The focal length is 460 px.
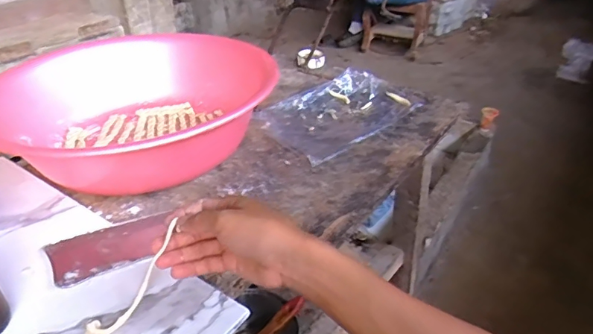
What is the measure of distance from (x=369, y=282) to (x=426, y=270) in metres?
1.355

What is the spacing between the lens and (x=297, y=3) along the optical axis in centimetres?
71.3

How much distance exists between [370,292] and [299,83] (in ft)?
2.135

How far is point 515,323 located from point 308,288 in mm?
1445

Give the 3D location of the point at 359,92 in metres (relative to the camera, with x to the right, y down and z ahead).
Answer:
(0.123, -0.145, 0.892)

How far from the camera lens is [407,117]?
0.825 m

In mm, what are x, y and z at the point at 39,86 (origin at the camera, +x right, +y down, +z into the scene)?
(-400, -126, 729)

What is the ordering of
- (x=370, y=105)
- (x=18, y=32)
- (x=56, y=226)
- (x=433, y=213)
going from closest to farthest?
1. (x=56, y=226)
2. (x=370, y=105)
3. (x=18, y=32)
4. (x=433, y=213)

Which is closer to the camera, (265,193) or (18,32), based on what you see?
(265,193)

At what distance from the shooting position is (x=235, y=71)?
2.550 feet

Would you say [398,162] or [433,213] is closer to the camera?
[398,162]

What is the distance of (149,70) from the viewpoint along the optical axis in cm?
83.9

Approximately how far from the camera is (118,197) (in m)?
0.633

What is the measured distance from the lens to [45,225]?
570mm

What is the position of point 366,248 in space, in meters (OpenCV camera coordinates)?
(0.159, 0.183, 1.036)

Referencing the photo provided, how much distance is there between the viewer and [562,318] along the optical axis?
1489mm

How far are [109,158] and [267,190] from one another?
209mm

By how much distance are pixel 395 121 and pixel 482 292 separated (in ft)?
3.583

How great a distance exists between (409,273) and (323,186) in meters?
0.525

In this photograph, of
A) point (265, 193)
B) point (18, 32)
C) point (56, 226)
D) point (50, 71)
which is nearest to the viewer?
point (56, 226)

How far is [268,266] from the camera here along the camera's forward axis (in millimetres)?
378

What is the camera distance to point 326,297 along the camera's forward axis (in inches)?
14.67

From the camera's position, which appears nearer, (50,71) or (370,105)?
(50,71)
